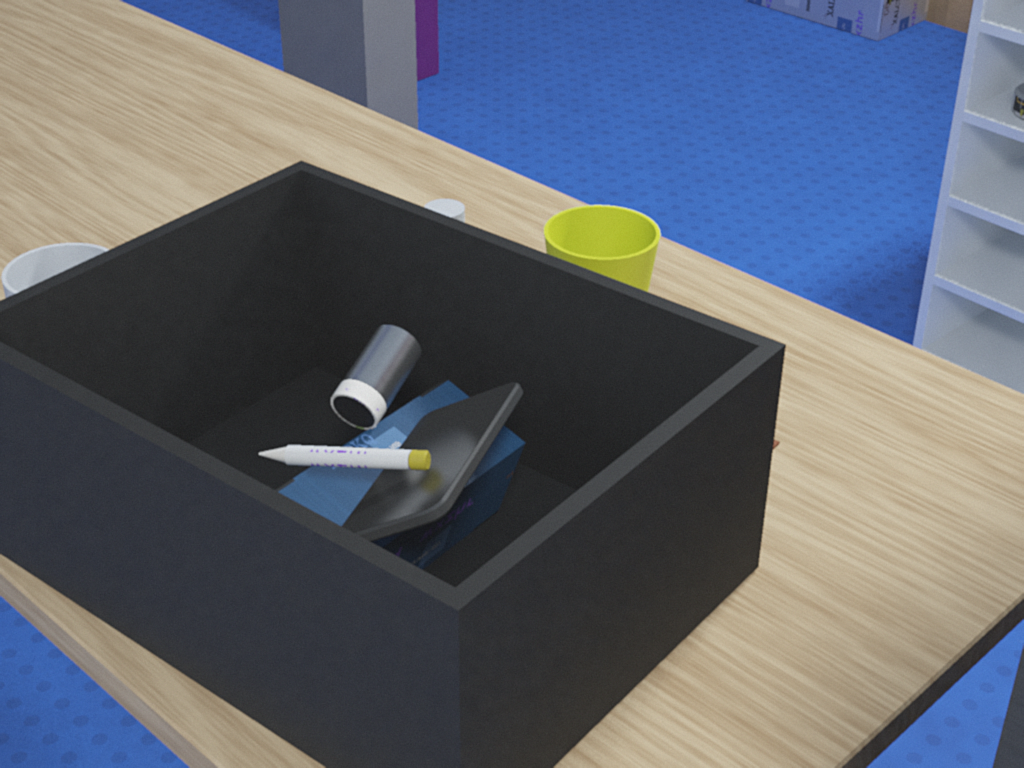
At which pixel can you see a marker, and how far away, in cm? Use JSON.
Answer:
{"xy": [352, 457], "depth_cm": 88.8}

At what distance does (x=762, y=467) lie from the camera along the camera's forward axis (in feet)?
3.113

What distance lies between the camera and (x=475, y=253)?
40.45 inches

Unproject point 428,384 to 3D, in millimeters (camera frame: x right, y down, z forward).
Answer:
(-60, 0, 1118)

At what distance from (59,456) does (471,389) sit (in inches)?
12.04

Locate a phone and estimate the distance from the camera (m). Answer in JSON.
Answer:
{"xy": [447, 472], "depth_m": 0.863}

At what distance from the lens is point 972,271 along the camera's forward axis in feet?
7.674

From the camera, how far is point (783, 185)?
9.566 ft

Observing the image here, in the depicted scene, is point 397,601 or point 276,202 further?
point 276,202

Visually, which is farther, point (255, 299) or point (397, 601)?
point (255, 299)

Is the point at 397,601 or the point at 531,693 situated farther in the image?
the point at 531,693

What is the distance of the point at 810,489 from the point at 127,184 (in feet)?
2.439

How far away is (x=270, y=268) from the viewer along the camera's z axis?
3.655ft

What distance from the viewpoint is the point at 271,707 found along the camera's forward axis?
867 mm

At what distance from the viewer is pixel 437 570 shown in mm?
994

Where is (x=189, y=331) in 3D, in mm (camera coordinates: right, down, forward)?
(-223, -36, 1071)

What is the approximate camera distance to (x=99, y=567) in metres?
0.926

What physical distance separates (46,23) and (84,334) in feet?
3.157

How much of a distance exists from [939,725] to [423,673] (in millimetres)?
1158
